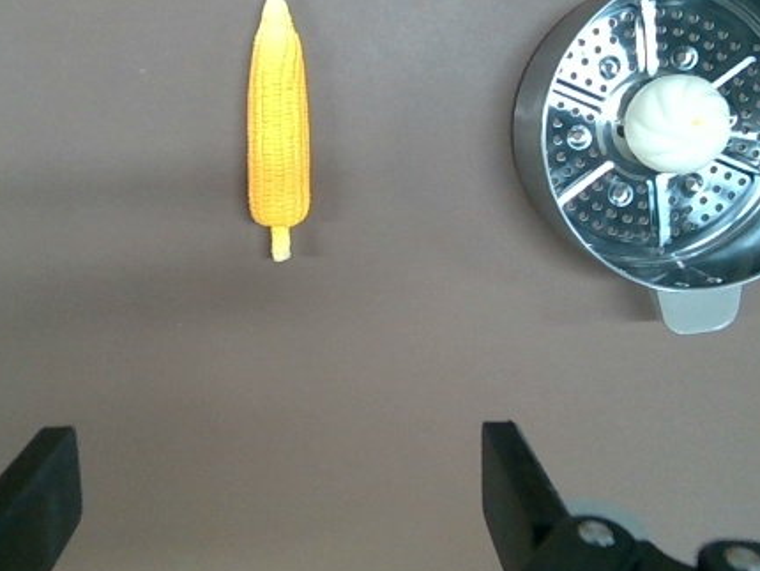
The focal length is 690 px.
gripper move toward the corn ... Left by 1 inch, up by 4 inches, forward by 15 inches.
